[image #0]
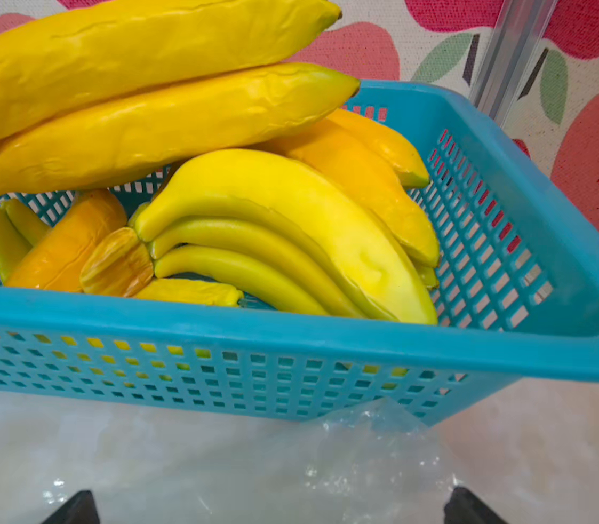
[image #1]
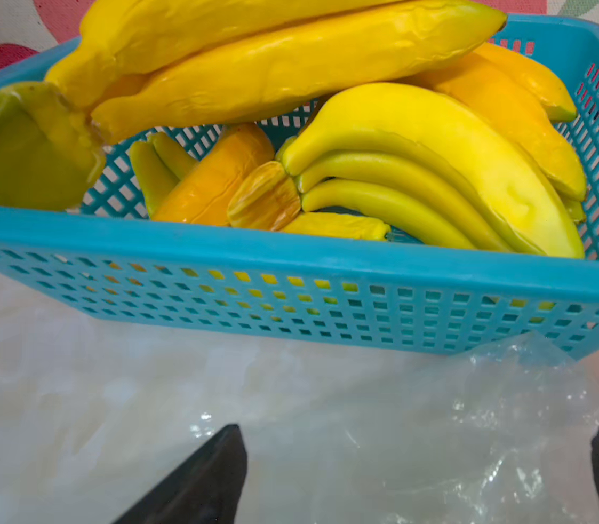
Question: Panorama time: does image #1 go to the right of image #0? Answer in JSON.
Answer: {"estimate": "no"}

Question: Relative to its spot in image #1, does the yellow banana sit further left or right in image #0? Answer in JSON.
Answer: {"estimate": "left"}

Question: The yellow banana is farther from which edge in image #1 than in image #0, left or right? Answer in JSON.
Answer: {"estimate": "left"}

